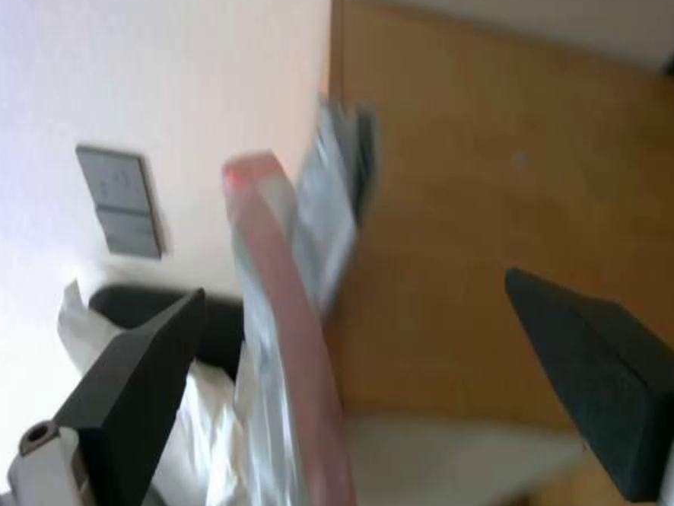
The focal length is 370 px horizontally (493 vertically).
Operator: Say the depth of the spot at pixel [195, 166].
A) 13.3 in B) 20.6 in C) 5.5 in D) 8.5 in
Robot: B)
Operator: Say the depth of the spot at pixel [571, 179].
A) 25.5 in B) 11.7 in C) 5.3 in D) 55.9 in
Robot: B)
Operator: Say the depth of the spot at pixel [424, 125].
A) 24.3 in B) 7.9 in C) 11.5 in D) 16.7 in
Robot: C)
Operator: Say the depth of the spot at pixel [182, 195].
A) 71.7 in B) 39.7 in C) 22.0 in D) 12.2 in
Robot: C)
